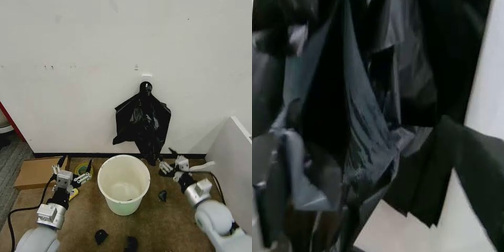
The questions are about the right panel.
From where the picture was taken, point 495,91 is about 32.2 centimeters away.
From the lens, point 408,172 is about 34.6 centimeters away.
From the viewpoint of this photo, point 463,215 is 39.3 centimeters away.
